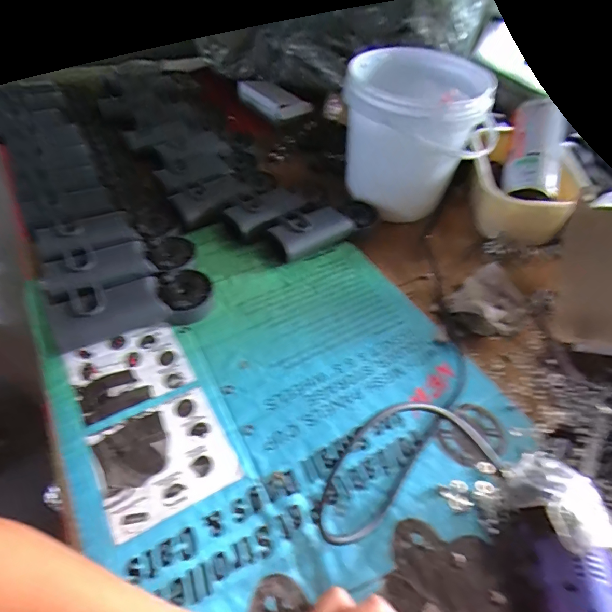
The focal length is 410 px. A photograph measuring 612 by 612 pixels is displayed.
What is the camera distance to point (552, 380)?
0.43 metres

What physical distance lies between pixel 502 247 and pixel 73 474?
0.54m

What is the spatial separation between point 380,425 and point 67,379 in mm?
303

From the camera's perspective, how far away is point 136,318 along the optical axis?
422 millimetres

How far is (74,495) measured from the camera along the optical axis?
1.069 ft

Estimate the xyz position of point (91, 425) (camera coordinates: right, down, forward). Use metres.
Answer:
(-0.193, 0.107, 0.366)

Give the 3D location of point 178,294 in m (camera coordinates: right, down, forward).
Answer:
(-0.141, -0.012, 0.451)

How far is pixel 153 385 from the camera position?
398 mm

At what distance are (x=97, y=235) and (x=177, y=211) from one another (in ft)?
0.34

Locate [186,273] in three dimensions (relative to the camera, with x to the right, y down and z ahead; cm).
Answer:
(-14.0, -3.8, 47.7)

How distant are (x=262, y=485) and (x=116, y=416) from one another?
0.15m

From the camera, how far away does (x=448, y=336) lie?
457 mm

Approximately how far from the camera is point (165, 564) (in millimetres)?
298

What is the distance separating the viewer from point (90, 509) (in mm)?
321

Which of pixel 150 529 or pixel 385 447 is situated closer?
pixel 150 529

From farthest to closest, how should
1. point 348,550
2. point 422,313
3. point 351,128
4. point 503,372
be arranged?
point 351,128 → point 422,313 → point 503,372 → point 348,550

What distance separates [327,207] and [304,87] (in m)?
0.45

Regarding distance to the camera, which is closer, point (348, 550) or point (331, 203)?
point (348, 550)

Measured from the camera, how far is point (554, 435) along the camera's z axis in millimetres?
385

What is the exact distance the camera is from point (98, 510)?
32.0cm

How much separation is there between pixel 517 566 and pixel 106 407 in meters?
0.37

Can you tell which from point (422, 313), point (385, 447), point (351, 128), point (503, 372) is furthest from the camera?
point (351, 128)

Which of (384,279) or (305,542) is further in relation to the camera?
(384,279)
